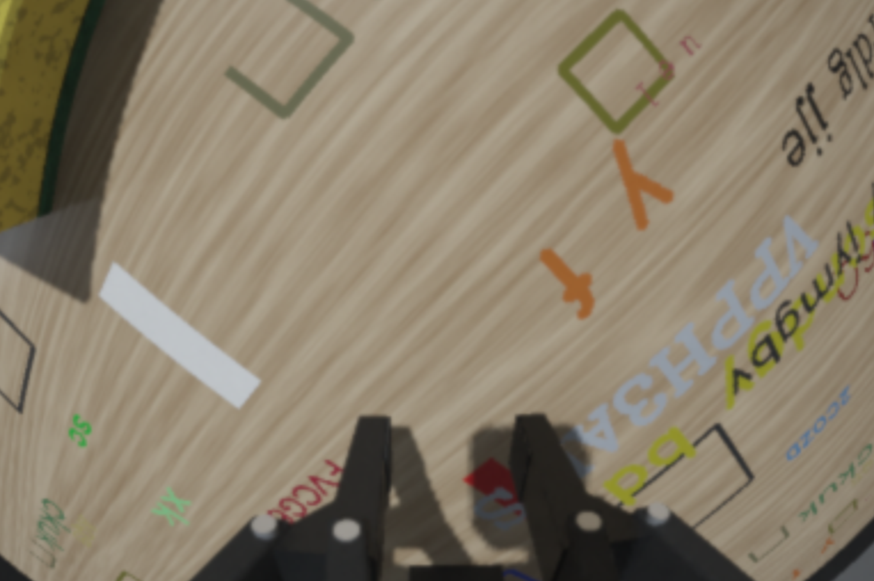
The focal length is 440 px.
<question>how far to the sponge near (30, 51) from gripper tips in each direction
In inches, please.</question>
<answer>3.9 inches left, then 4.2 inches up, then 0.4 inches back</answer>
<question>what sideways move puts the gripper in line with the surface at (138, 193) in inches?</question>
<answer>3.3 inches left</answer>
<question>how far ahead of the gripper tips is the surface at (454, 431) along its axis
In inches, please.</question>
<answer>~0.6 inches</answer>
